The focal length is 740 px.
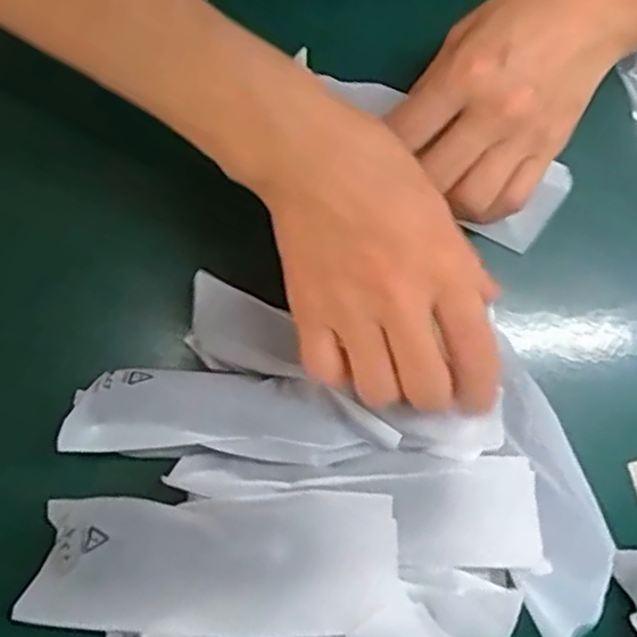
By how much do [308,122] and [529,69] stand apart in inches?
4.12

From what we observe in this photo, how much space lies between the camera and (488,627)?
32.2 cm

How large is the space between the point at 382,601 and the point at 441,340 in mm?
106

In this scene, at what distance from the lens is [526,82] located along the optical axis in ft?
1.052

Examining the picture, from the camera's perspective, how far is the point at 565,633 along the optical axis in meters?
0.334

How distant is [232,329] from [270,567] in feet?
0.351

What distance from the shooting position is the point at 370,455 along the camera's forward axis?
13.09 inches

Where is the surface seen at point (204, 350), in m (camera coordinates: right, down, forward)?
(-0.054, 0.015, 0.349)

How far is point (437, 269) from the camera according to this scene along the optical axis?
0.293 m

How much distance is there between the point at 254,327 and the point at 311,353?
0.053 metres

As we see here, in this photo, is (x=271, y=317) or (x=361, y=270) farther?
(x=271, y=317)

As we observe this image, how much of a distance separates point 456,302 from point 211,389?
0.389ft

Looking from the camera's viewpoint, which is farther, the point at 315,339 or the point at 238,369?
the point at 238,369

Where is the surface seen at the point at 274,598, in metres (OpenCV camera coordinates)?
(-0.018, 0.110, 0.298)

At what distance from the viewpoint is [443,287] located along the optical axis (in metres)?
0.294

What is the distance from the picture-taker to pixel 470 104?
324 millimetres

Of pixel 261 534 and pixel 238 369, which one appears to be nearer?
pixel 261 534

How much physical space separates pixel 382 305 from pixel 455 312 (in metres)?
0.029

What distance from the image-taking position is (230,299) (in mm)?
349

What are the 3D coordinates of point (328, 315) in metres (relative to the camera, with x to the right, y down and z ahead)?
(0.004, -0.001, 0.296)

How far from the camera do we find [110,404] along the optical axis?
1.080 ft
